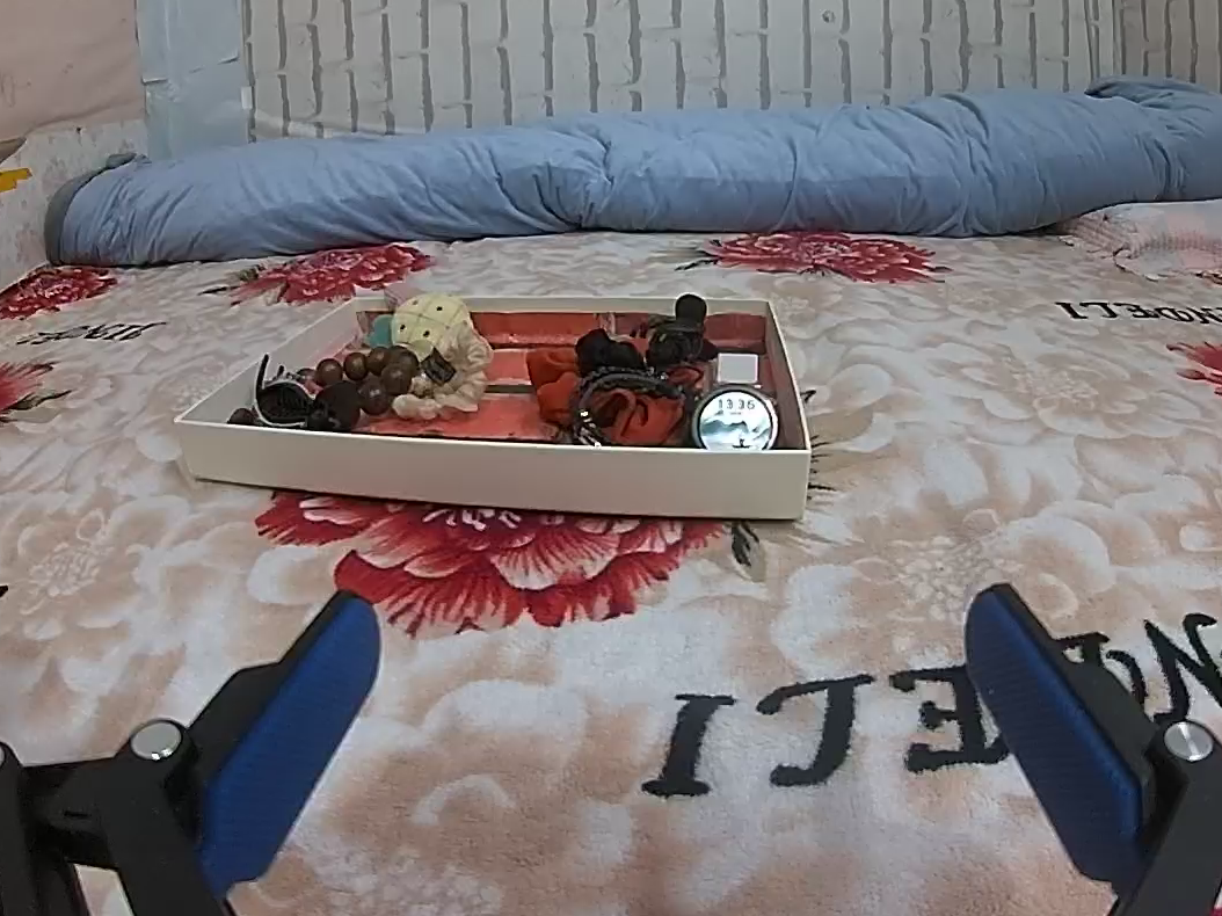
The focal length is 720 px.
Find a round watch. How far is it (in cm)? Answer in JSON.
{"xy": [737, 421], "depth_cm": 34.5}
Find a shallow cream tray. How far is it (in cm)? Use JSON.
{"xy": [494, 481], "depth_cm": 31.6}
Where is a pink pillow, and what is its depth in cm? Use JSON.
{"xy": [1201, 235], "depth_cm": 76.2}
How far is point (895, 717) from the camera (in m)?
0.199
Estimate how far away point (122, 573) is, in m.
0.255
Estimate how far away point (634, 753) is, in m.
0.193
